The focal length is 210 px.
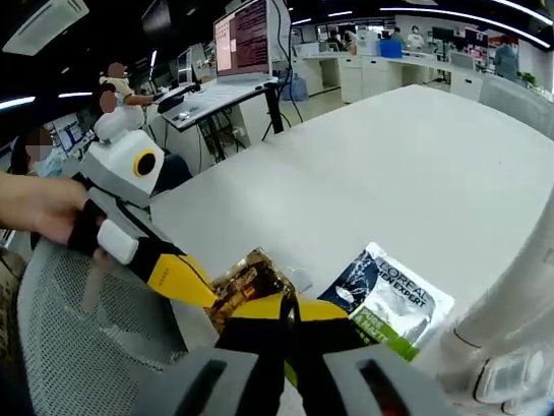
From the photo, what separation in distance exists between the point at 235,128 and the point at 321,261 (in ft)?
6.58

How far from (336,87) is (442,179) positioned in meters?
3.66

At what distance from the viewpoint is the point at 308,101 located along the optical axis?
297.5cm

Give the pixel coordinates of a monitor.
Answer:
[242,38]

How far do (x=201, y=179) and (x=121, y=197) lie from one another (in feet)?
0.90

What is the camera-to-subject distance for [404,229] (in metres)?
0.23

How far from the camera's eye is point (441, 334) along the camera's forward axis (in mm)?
126

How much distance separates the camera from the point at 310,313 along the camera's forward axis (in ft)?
0.28

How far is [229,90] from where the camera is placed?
0.47 meters

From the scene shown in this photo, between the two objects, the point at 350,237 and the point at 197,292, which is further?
the point at 350,237

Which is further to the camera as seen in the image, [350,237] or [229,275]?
[350,237]

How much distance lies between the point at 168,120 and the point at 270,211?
0.38 metres

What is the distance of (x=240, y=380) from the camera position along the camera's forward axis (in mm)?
44

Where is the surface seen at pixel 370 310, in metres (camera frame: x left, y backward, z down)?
(-0.084, -0.166, 0.095)

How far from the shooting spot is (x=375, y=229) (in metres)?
0.24

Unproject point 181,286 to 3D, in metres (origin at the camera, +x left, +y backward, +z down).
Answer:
(0.066, -0.129, 0.054)

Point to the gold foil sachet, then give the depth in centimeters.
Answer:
(244, 281), 13.7 centimeters

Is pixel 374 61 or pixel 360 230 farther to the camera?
pixel 374 61

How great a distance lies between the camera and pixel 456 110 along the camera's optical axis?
46.2cm

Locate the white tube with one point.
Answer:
[545,274]
